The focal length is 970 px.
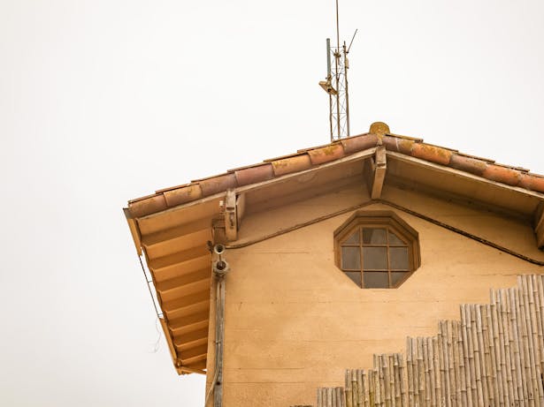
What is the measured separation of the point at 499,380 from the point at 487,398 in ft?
0.84

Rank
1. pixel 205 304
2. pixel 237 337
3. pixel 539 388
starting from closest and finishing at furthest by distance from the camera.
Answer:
pixel 539 388 → pixel 237 337 → pixel 205 304

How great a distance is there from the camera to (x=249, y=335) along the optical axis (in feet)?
42.6

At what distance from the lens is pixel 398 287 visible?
1337 cm

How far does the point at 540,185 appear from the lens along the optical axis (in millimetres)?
13340

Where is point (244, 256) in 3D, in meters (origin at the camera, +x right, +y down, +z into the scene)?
(-0.39, 0.75, 13.65)

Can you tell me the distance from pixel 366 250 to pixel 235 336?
2374mm

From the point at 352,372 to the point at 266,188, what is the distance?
147 inches

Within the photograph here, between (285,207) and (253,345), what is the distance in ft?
7.51

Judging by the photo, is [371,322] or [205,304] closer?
[371,322]

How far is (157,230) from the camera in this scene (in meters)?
13.6

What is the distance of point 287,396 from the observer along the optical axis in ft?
41.0

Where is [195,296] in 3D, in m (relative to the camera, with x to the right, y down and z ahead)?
(-1.19, 1.45, 15.17)

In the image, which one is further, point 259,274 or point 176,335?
point 176,335

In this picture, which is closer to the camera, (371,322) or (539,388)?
(539,388)

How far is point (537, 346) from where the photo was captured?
11.2 metres

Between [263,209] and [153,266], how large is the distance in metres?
1.81

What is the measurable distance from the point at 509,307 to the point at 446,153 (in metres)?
3.04

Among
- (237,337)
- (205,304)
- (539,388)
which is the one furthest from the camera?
(205,304)

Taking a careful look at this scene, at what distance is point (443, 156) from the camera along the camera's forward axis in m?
13.6

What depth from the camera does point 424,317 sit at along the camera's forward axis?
13126mm

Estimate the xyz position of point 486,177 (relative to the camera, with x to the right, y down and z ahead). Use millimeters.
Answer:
(2992, -371, 13522)

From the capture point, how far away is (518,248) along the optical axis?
1378cm
